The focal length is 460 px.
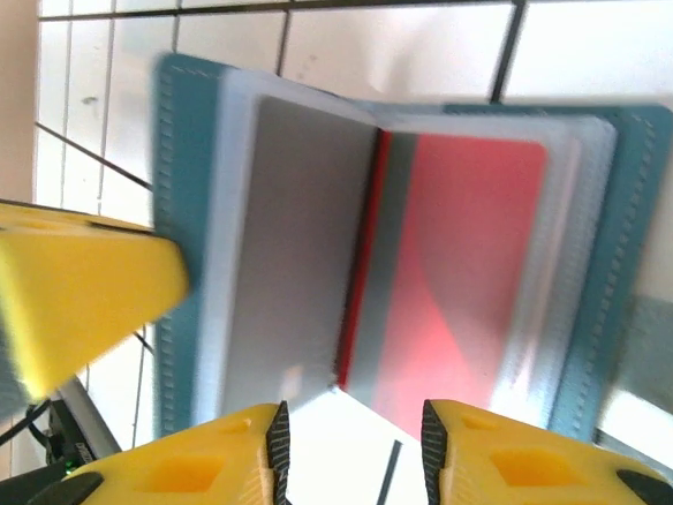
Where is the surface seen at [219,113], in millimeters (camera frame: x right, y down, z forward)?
(-24, -28, 94)

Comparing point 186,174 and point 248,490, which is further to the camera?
point 186,174

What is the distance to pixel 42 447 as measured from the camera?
1.446ft

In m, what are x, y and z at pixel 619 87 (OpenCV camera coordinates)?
(0.064, -0.038, 0.102)

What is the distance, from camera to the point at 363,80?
0.513 feet

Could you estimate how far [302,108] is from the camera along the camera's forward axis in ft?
0.348

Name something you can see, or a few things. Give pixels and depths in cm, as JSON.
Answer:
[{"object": "red card", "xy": [467, 264], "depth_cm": 12.0}]

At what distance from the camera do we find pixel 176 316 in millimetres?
111

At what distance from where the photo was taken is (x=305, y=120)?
10.8 centimetres

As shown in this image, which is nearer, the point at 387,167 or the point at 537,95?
the point at 537,95

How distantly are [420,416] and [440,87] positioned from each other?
0.323 feet

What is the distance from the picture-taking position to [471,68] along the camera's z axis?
0.419ft

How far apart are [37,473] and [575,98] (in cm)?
44.8

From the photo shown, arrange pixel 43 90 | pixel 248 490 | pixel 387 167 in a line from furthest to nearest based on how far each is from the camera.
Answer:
pixel 43 90 → pixel 387 167 → pixel 248 490

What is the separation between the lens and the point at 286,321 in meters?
0.125

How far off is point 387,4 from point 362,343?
11.0 cm

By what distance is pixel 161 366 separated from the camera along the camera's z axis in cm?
11.4

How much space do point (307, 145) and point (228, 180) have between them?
24 mm
